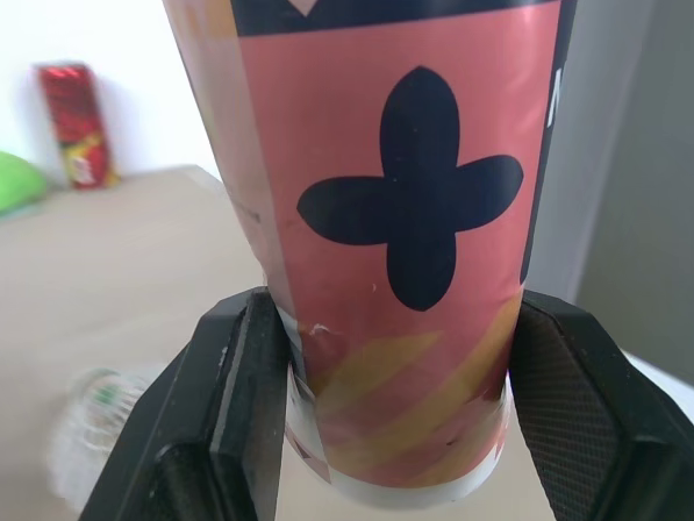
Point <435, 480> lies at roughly 0.089 m from the camera.
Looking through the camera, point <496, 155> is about 0.059 m away.
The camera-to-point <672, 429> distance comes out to 0.058 m.
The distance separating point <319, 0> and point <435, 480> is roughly 0.083 m.
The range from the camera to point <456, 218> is 0.060 m.
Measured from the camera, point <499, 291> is 0.068 m away.
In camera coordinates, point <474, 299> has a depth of 0.067 m.
